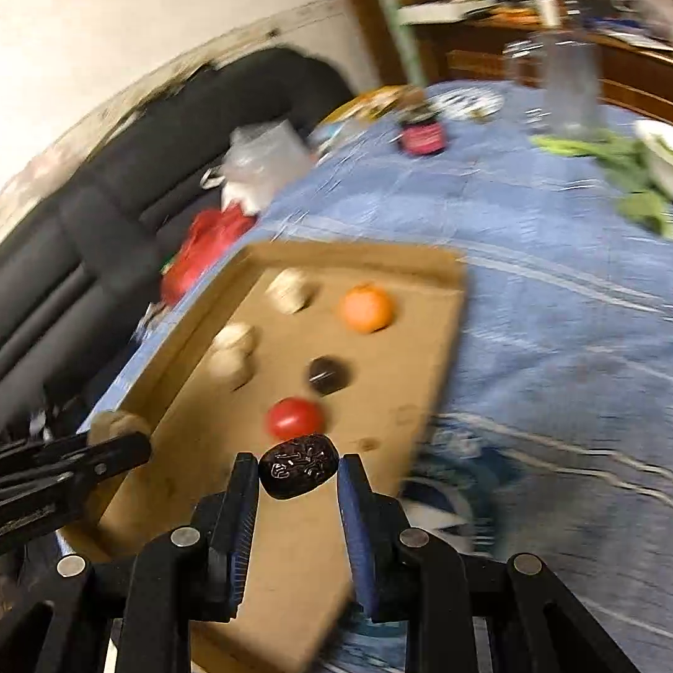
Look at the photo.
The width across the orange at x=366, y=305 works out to 3.8 centimetres.
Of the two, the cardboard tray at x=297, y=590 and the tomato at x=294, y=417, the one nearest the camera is the cardboard tray.
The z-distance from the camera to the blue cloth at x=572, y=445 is 17.4 centimetres.
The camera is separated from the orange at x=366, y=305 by 25.9 centimetres.
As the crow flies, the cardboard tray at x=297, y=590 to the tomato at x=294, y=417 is 10.2 centimetres.
